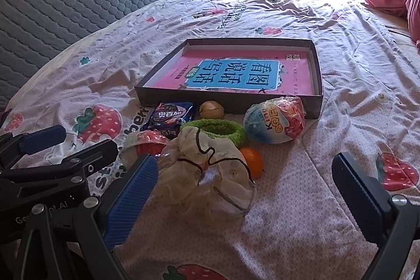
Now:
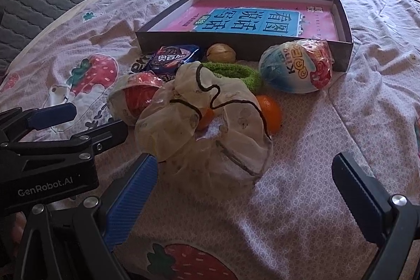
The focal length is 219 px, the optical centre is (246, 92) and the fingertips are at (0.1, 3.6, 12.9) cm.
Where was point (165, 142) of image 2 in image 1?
[177, 190]
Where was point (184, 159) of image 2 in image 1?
[191, 201]
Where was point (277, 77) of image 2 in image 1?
[258, 132]
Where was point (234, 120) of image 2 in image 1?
[226, 171]
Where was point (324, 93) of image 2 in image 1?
[298, 141]
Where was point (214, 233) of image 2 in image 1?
[216, 254]
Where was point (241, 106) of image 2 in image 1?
[231, 161]
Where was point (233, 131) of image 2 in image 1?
[226, 179]
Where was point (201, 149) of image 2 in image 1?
[202, 193]
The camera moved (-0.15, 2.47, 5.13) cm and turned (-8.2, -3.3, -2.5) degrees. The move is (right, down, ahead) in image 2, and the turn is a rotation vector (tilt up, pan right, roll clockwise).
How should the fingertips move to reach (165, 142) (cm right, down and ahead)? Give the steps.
Same point in image 1: (177, 190)
Lens distortion: too large to triangulate
Depth ≈ 13.1 cm
Right of the camera ≈ -5.2 cm
Down from the camera ≈ 3.1 cm
From the fingertips = (right, down, depth) − fingertips = (-5.2, 3.1, 13.1) − (0.1, 3.6, 12.9) = (-5.3, -0.5, 0.2) cm
Between the fingers? no
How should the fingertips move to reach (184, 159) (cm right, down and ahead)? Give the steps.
Same point in image 1: (191, 201)
Lens distortion: too large to triangulate
Depth ≈ 13.6 cm
Right of the camera ≈ -4.1 cm
Down from the camera ≈ 4.4 cm
From the fingertips = (right, down, depth) − fingertips = (-4.1, 4.4, 13.6) − (0.1, 3.6, 12.9) = (-4.2, 0.8, 0.7) cm
Between the fingers? maybe
